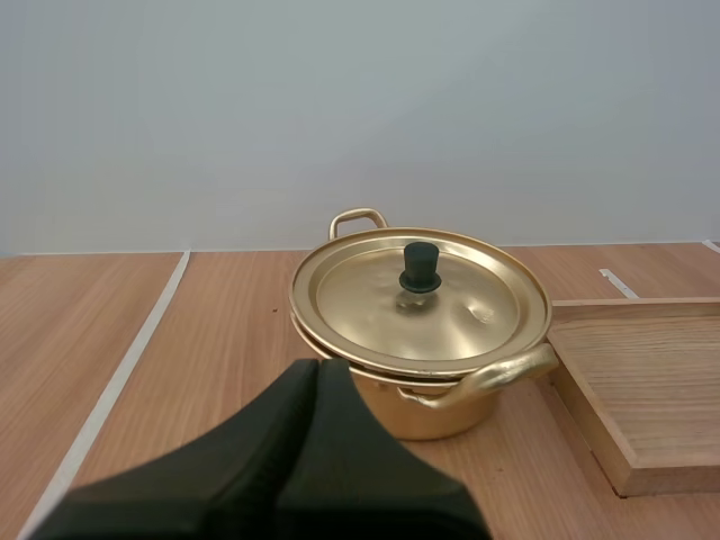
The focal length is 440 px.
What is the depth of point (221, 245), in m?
0.487
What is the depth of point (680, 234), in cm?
52.1
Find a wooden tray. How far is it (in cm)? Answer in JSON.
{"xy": [636, 379], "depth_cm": 31.2}
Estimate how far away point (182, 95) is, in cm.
40.4
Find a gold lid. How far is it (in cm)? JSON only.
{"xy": [486, 314], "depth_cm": 27.0}
